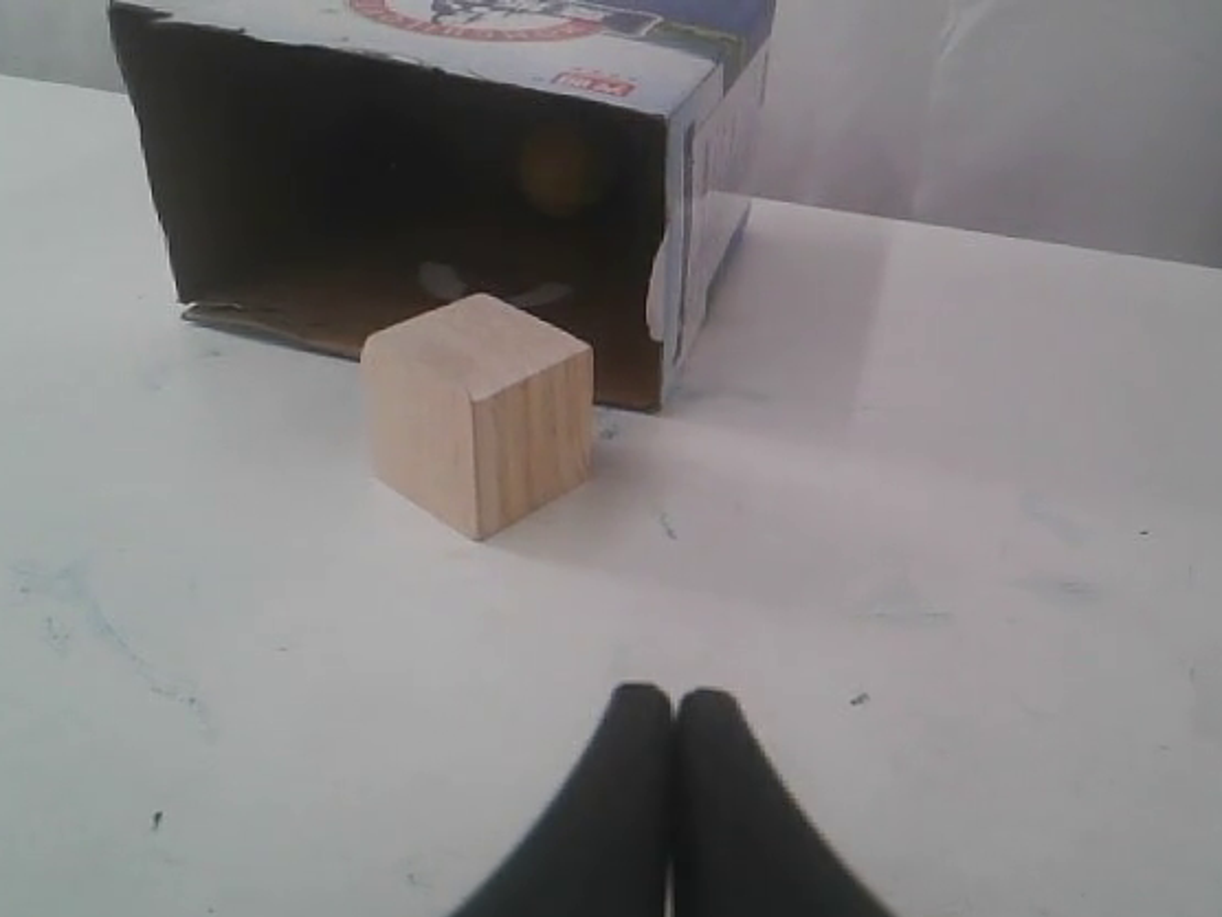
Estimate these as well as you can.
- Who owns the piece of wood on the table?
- I can't tell from the photo who owns it.
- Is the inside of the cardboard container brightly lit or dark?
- It is mostly dark inside, especially towards the back.
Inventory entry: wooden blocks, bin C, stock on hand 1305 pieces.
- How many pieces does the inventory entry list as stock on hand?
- 1305 pieces
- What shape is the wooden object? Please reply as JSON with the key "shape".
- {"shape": "cube"}
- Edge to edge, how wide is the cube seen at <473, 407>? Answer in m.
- roughly 0.084 meters
